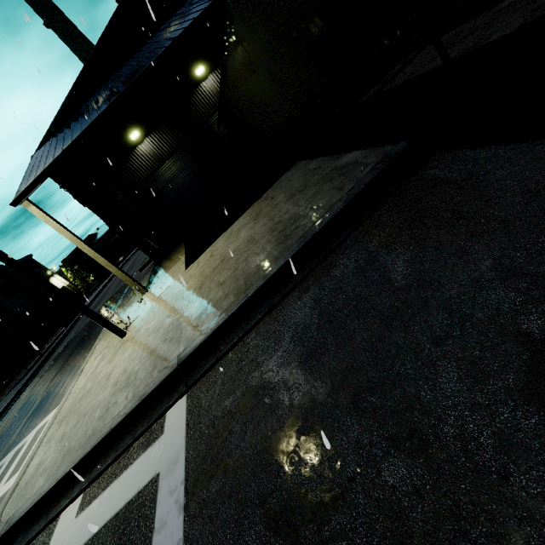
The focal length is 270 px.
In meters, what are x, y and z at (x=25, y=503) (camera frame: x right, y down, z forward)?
(-4.49, 4.20, 4.95)

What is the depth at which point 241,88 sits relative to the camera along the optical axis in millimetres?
8609

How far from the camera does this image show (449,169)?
12.4 ft

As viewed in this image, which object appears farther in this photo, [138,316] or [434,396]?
[138,316]

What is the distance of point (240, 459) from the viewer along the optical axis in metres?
2.79

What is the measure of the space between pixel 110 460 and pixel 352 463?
4.30 m

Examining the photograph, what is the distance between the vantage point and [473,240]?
107 inches

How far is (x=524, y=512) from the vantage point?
4.55ft

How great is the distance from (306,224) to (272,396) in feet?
10.3

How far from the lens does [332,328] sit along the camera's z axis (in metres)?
3.19

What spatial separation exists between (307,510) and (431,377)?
1376 millimetres

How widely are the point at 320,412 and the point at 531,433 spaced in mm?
1481

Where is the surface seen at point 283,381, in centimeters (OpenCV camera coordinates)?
(12, 125, 314)

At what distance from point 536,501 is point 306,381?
180cm

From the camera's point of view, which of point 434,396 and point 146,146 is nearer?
point 434,396

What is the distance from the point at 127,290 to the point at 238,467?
16.6 m

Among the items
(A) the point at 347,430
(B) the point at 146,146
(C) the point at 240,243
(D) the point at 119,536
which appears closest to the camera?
(A) the point at 347,430

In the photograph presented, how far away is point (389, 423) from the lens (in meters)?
2.09

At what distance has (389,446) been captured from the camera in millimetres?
1982

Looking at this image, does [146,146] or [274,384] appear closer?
[274,384]

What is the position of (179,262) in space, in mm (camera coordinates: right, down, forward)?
(-3892, -409, 11375)

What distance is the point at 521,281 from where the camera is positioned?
2148 mm

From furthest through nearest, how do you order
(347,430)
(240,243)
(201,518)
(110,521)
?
(240,243)
(110,521)
(201,518)
(347,430)
